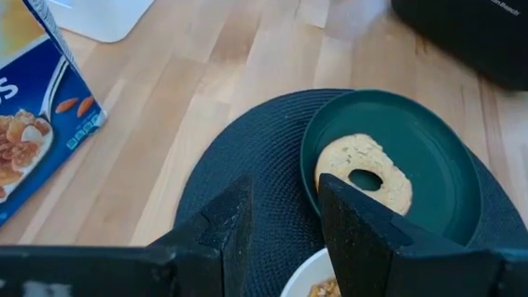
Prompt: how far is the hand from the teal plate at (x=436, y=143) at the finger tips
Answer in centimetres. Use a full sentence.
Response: The straight-line distance between the gripper tips and the teal plate at (x=436, y=143) is 31.6 cm.

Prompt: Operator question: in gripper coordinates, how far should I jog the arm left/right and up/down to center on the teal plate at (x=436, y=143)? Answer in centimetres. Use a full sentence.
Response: The in-plane displacement from the gripper axis to the teal plate at (x=436, y=143) amounts to 20.0 cm right and 7.8 cm down.

